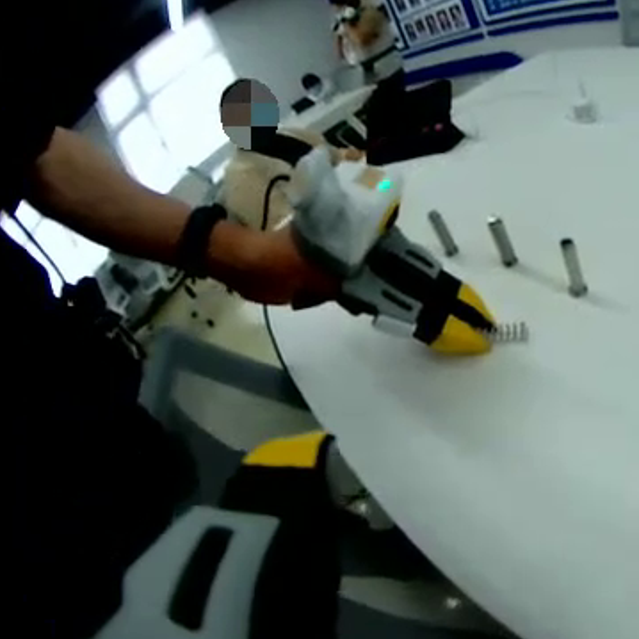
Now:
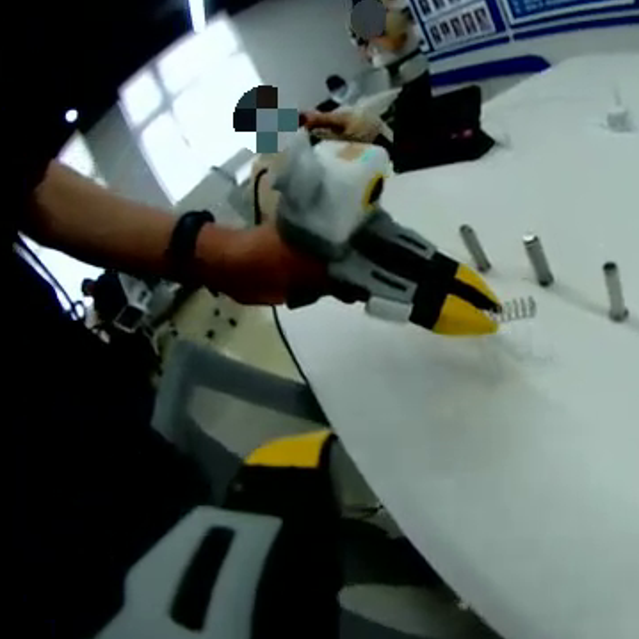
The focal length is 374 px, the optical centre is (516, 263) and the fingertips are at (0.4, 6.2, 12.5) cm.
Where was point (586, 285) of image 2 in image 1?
[549, 265]
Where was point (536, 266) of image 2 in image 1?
[500, 246]
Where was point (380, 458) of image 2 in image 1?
[373, 452]
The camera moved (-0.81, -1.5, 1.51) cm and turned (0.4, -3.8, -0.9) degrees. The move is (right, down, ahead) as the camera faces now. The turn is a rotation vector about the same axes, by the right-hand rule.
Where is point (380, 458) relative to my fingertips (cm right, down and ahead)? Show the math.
In image 1: (373, 452)
Lens distortion: too large to triangulate
Depth ~ 26.8 cm
Right of the camera ~ -11.4 cm
Down from the camera ~ 16.3 cm
Offset = (right, down, depth) - fingertips = (-11.4, 16.3, 26.8) - (0.4, 6.2, 12.5) = (-11.8, 10.1, 14.3) cm
Would the fingertips close on that exact spot? no
